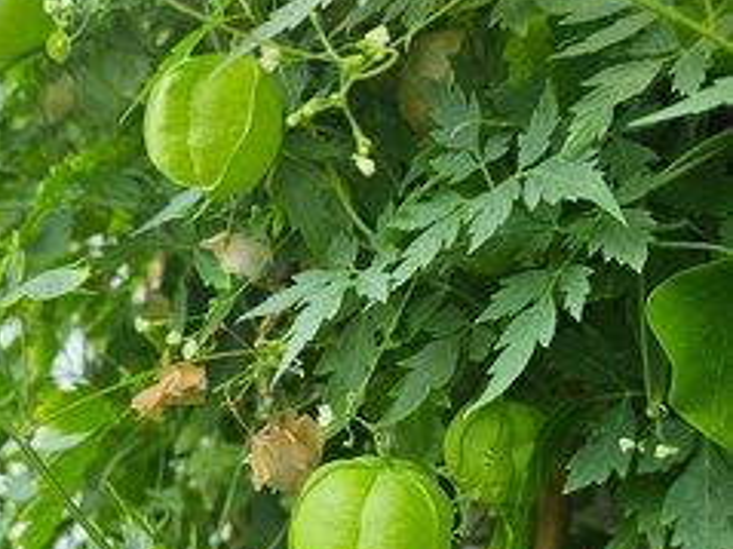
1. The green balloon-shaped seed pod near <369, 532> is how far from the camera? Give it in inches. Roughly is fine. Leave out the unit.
18
